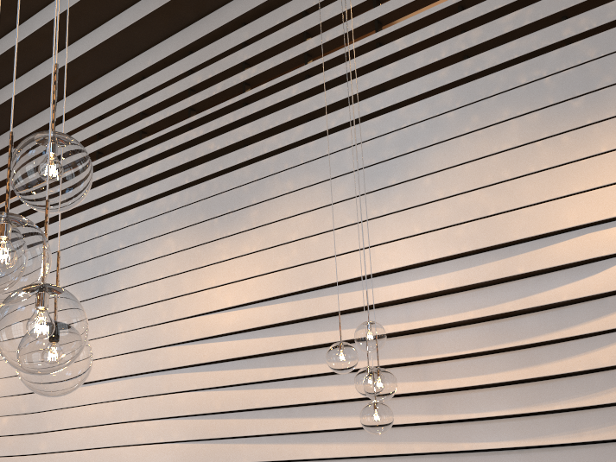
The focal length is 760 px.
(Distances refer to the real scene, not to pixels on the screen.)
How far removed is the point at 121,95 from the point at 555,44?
3951mm

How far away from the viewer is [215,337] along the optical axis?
18.1ft

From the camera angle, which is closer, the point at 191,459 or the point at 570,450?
the point at 570,450

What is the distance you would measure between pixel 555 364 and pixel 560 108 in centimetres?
140

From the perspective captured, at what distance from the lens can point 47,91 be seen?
7301mm

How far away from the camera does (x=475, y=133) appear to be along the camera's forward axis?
15.1ft

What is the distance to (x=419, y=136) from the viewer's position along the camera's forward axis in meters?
4.82

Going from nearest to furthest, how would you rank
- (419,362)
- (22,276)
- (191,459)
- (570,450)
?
(22,276)
(570,450)
(419,362)
(191,459)

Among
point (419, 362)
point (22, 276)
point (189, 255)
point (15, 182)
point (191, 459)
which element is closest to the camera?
point (22, 276)

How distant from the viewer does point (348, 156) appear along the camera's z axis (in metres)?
5.11

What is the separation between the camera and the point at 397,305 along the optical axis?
4.77 m

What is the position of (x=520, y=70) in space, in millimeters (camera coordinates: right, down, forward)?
(1208, -912, 4539)

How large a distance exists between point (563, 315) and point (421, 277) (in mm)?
834

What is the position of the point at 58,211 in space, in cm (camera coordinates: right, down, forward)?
(-51, -4, 153)

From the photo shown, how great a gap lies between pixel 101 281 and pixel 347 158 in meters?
2.51

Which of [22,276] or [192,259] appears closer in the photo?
[22,276]

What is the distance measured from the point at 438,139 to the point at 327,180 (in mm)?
834

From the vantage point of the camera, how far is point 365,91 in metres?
5.20

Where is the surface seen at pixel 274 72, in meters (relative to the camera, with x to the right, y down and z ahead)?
(-0.26, -1.21, 5.92)

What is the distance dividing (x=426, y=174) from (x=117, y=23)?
3.27 meters

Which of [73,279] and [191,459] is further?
[73,279]

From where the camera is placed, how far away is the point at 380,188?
4.91m

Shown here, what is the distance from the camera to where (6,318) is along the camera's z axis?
1.28 metres
